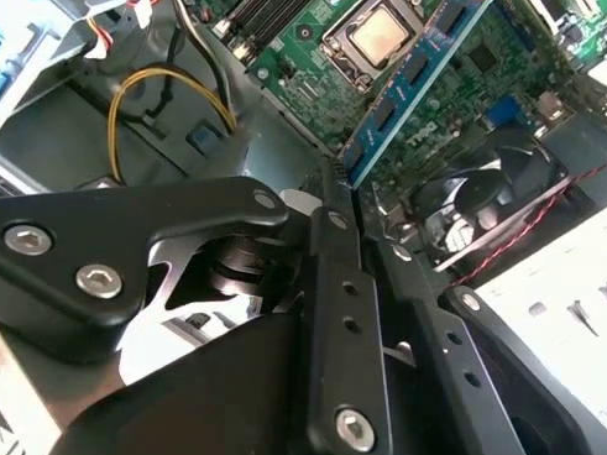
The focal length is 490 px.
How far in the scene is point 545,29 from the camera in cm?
28.2

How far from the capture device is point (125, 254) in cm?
8.2

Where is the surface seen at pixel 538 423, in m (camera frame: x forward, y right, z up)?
(0.095, 0.046, -0.038)

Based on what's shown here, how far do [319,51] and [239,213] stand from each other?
0.933 feet

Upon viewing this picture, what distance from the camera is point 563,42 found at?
28.7cm

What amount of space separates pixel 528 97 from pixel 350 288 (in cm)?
33.5

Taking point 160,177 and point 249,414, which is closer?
point 249,414

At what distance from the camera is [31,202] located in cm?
8.2

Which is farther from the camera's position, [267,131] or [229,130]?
[229,130]

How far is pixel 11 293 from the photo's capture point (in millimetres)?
70

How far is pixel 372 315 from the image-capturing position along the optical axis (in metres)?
0.09

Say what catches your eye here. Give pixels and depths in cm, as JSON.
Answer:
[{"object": "stick", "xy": [423, 64], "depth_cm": 15.3}]

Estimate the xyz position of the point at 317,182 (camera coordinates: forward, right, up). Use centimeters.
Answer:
(15.1, 0.4, 1.4)

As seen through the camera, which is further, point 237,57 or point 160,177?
point 160,177

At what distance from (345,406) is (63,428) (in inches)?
1.49

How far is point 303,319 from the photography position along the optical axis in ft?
0.29

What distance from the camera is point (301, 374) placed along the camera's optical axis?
0.07 m

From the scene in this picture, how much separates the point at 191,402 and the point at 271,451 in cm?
1.3
